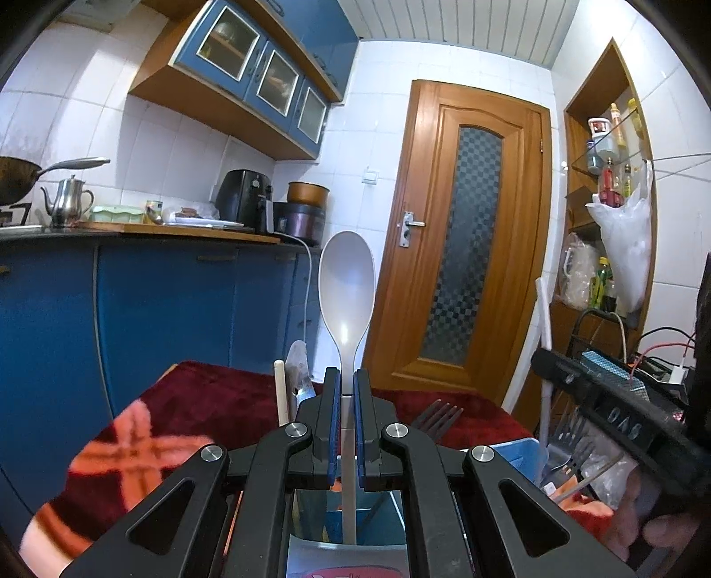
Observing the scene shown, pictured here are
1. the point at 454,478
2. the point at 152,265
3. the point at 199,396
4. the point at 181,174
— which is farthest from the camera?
the point at 181,174

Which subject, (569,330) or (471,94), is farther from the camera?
(471,94)

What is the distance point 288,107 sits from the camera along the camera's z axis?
1.044 m

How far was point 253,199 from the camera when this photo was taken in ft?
3.386

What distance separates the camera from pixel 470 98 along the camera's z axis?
111.5 centimetres

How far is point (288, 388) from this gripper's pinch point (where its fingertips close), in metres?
0.031

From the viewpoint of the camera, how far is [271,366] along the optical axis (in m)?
1.163

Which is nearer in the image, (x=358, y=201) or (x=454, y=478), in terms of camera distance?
(x=454, y=478)

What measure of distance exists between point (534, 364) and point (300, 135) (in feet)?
4.790

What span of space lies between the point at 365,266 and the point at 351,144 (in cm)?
157.5

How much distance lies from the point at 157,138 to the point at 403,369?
5.317 feet

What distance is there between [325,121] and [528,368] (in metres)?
1.834

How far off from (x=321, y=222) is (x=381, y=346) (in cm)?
72.4

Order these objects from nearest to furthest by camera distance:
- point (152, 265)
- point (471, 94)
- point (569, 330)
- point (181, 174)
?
point (152, 265)
point (569, 330)
point (181, 174)
point (471, 94)

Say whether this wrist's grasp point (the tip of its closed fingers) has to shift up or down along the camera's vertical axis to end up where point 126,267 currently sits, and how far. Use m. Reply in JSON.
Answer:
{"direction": "up", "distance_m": 0.113}

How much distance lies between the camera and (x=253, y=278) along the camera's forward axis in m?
0.901

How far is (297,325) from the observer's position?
1.318 metres

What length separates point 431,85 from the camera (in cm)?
114.7

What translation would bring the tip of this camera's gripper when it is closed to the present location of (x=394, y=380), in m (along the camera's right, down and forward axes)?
(0.243, 0.374, 1.302)

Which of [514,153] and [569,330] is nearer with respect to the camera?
[569,330]

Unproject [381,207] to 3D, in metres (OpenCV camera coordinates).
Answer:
(0.169, -0.526, 1.419)

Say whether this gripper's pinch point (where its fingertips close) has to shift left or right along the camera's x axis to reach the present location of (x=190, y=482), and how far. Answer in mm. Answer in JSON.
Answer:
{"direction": "left", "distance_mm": 40}

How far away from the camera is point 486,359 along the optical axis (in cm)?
132.2

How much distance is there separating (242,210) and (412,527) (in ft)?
3.767

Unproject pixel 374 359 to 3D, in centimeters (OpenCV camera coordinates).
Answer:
(13.4, 29.2, 145.3)

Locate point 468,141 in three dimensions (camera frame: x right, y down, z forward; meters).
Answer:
(0.630, -0.865, 1.173)

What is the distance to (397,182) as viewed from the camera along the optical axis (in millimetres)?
1317
